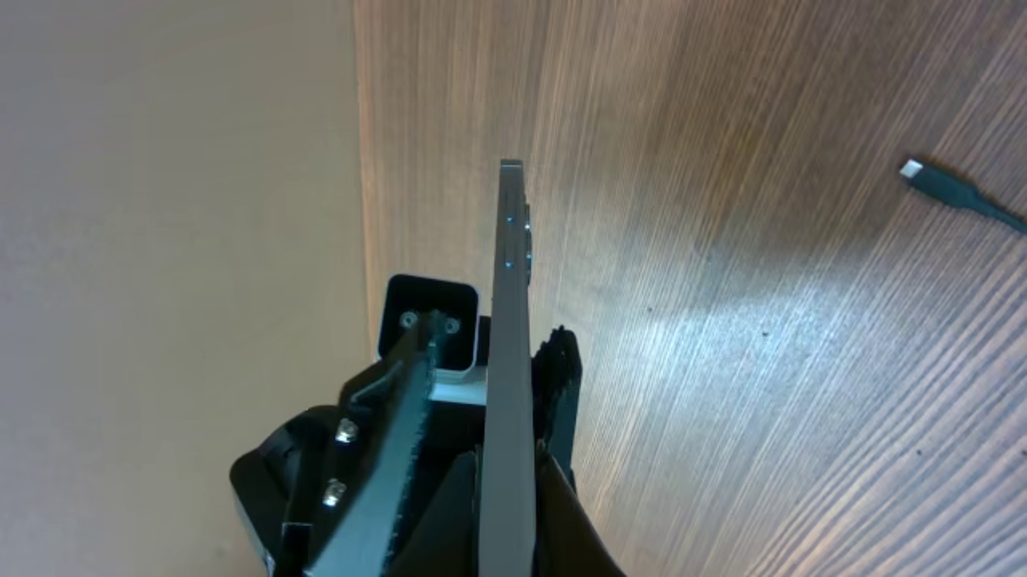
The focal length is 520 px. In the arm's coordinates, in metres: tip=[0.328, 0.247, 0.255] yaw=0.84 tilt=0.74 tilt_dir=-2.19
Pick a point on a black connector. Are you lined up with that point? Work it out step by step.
Black connector: pixel (933, 181)
Spot straight below the gripper: (857, 173)
Error right in the image ≈ 0.032 m
Error up in the image ≈ 0.003 m
Image right, in the arm's axes = (cos(yaw), sin(yaw)) = (cos(0.84), sin(0.84)) = (0.667, 0.745)
Image up, in the arm's axes = (-sin(yaw), cos(yaw)) = (-0.745, 0.667)
Move = error right × image right + error up × image up = 0.032 × (0.667, 0.745) + 0.003 × (-0.745, 0.667) = (0.019, 0.026) m
New position = tip + move = (0.328, 0.247) + (0.019, 0.026) = (0.347, 0.273) m
Length of the move = √(0.019² + 0.026²) = 0.032 m
Lined up (within 0.02 m)? 0.032 ≥ 0.02, so no
